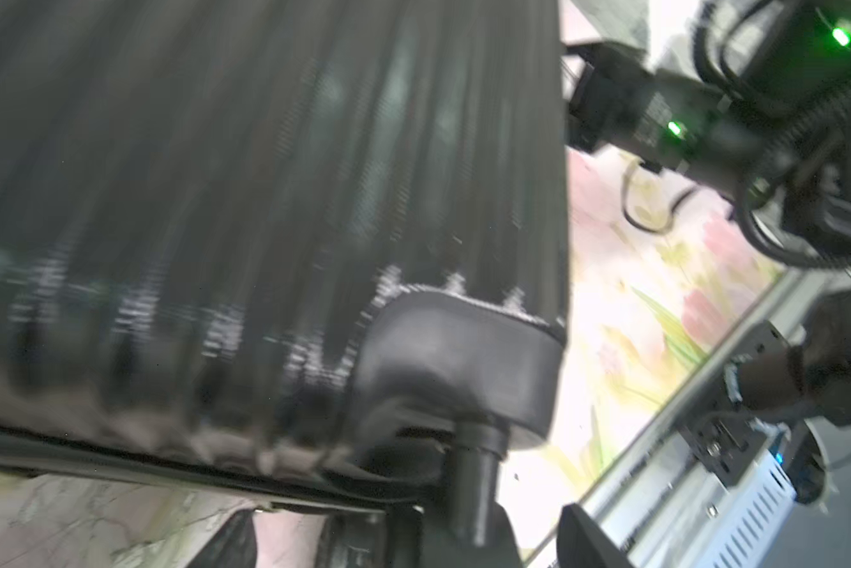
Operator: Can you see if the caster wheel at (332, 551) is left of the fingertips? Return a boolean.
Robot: true
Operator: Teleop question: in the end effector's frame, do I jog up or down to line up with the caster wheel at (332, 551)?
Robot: down
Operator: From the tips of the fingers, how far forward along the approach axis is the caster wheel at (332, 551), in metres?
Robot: roughly 0.100 metres
